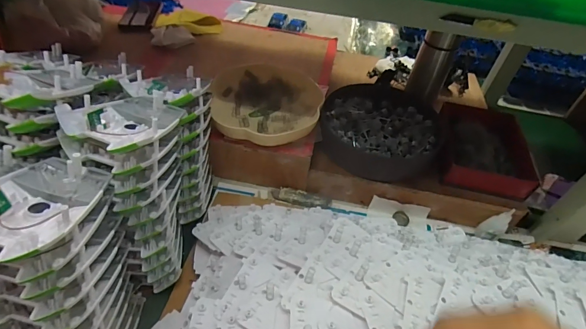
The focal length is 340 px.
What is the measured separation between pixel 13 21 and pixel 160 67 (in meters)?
0.27

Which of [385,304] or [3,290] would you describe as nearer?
[3,290]

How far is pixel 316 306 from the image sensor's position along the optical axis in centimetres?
36.4

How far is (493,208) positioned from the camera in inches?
21.59

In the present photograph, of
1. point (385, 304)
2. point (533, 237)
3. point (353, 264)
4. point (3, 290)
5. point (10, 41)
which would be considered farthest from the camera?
point (10, 41)

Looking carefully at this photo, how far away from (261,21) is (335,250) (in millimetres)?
893

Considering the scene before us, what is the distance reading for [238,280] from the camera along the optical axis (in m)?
0.40

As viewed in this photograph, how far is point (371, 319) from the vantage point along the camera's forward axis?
35.4cm

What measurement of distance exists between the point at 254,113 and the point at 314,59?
10.21 inches

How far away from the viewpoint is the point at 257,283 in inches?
15.55

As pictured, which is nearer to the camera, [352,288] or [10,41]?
[352,288]

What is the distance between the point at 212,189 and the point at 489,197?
17.94 inches

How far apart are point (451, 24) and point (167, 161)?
35.9cm

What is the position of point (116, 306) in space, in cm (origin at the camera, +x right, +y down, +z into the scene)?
(-19.1, 15.3, 36.5)

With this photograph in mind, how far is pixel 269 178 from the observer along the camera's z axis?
0.59m

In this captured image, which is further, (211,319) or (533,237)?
(533,237)

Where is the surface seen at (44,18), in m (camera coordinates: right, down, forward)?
(-0.490, -0.288, 0.666)

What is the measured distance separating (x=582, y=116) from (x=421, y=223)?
568 mm

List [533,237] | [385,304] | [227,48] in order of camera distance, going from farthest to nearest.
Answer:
[227,48], [533,237], [385,304]

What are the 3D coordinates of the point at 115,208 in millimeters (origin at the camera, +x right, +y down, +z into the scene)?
(-190, 47, 361)

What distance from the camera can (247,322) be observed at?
356 millimetres

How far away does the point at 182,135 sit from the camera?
44.5 centimetres

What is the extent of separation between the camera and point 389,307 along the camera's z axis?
1.191 feet
